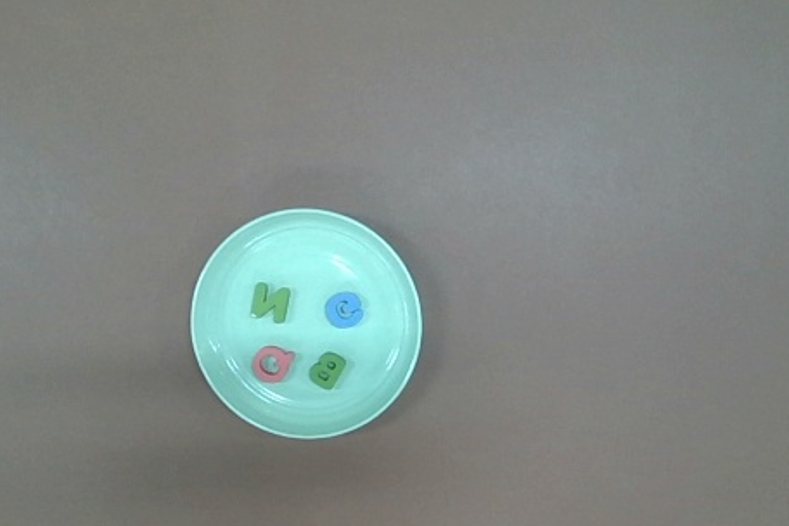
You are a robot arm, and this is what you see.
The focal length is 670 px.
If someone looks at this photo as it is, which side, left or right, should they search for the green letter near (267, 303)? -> Left.
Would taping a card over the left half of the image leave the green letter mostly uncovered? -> No.
